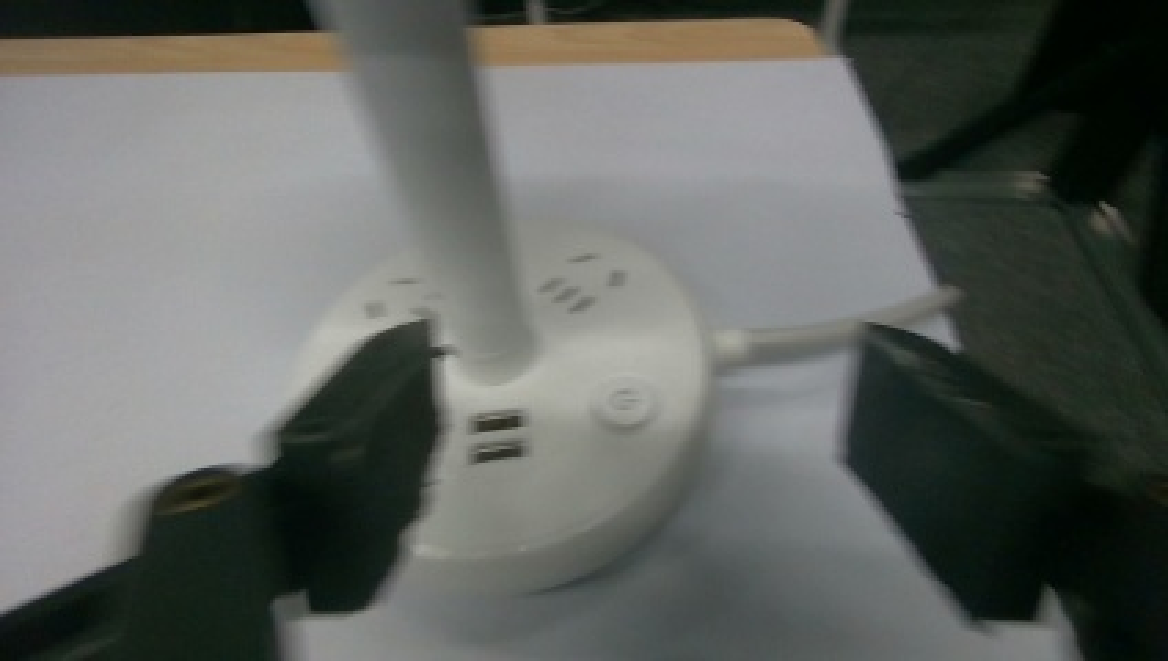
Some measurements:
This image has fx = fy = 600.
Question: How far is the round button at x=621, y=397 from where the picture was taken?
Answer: Approx. 15.6 cm

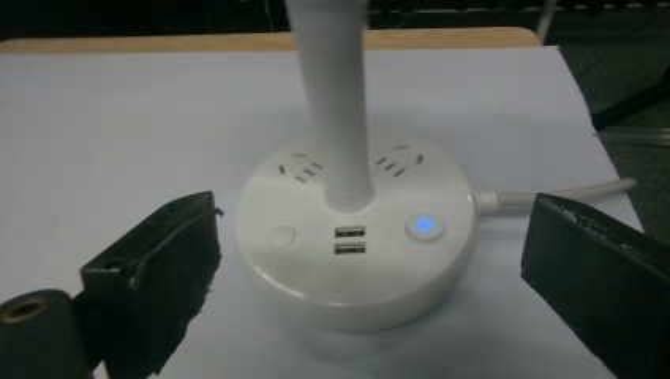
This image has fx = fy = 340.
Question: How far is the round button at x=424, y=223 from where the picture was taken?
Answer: Approx. 15.2 cm

